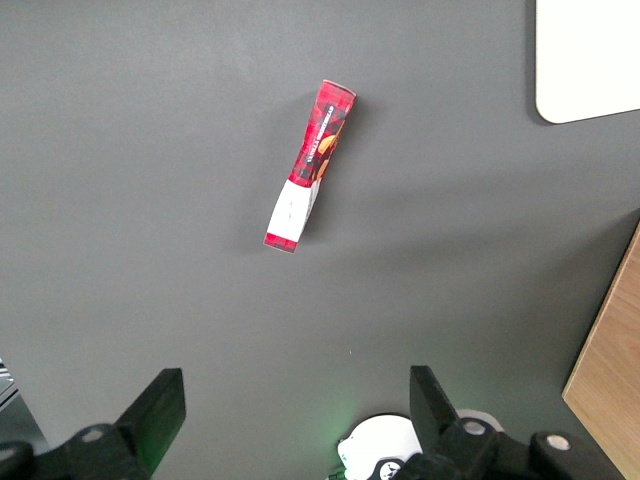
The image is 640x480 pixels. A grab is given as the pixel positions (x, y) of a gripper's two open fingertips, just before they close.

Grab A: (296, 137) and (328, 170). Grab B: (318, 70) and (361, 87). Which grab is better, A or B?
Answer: A

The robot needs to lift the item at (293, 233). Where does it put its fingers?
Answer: [[286, 161], [325, 177]]

